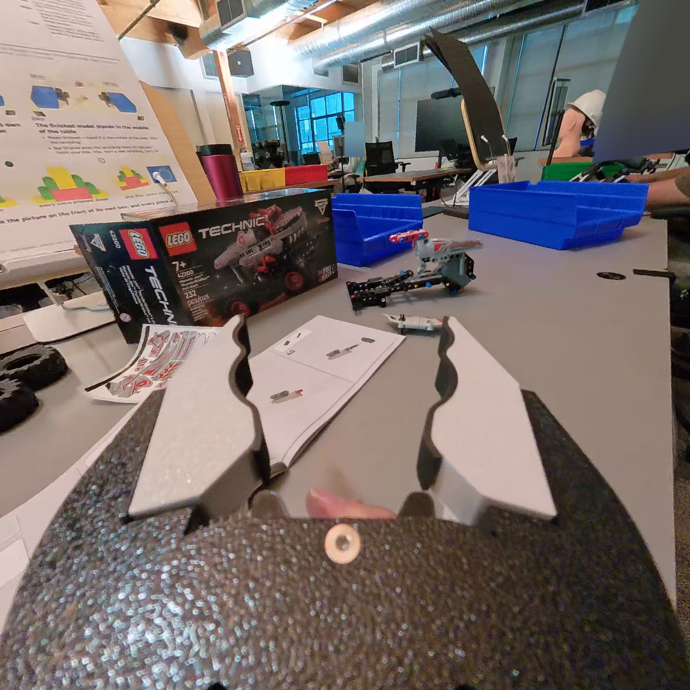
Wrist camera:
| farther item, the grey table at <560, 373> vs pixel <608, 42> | pixel <608, 42> |
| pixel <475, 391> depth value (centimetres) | 8.8 |
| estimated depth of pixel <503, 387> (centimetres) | 9.0 |
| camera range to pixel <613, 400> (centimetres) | 23.1 |
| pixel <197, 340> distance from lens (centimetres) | 34.0 |
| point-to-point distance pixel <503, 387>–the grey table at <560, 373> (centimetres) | 22.7 |
